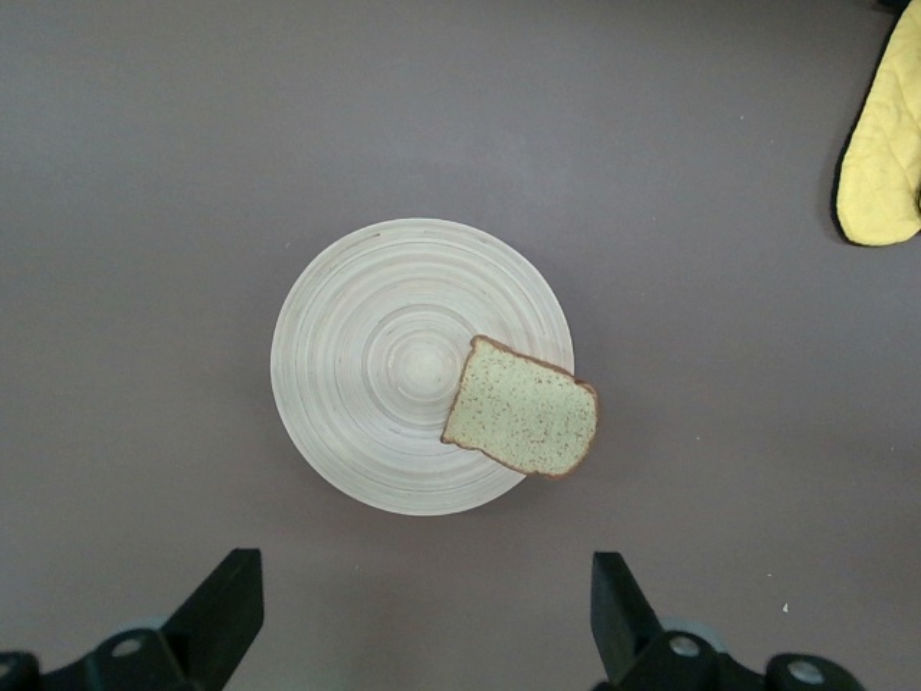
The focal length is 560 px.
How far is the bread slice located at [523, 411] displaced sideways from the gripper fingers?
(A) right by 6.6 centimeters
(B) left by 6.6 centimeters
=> A
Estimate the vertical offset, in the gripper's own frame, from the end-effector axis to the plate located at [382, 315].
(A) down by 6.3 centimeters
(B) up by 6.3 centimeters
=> B
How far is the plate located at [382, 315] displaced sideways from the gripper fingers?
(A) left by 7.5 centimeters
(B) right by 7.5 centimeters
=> A
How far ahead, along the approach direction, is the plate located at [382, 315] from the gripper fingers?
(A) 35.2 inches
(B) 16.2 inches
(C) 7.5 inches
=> B
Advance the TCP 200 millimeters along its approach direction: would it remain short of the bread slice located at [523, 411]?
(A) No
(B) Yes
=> B
